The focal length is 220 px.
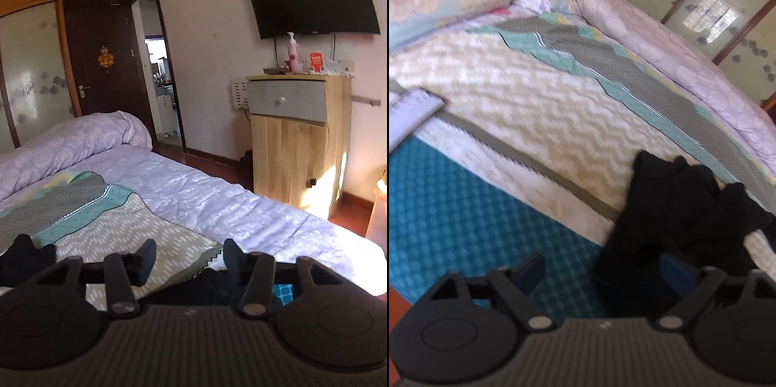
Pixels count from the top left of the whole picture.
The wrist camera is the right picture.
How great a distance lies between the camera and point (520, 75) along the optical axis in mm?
330

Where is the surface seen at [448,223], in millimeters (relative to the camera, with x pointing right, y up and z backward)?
(-121, -25, -171)

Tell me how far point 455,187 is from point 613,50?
0.616m

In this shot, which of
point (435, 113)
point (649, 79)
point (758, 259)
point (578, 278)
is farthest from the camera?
point (649, 79)

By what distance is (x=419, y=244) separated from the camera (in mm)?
149

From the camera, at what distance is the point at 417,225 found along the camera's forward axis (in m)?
0.155

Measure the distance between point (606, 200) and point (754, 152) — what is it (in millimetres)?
964

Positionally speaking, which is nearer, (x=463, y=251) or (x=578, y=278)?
(x=463, y=251)

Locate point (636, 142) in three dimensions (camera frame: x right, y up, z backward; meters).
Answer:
(0.091, 0.088, -0.367)

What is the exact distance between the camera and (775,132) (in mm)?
900

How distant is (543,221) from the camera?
0.213 meters

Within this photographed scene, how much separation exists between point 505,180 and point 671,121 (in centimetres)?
43.5

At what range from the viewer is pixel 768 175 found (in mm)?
736

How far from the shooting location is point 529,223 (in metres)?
0.206

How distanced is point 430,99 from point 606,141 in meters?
0.271

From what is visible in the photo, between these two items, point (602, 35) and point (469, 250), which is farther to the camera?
point (602, 35)

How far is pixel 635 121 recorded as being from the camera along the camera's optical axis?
408 mm
